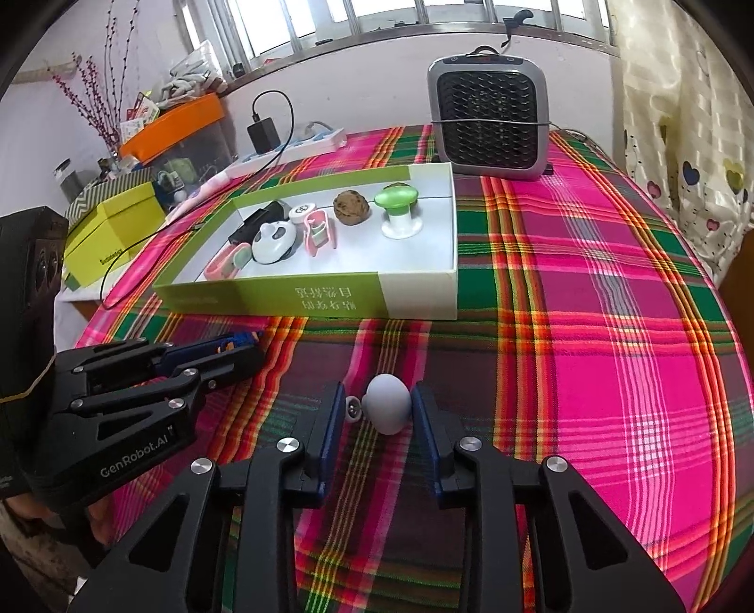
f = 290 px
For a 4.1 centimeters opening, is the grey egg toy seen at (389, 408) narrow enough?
yes

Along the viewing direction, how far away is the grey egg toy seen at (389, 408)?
11.2 centimeters

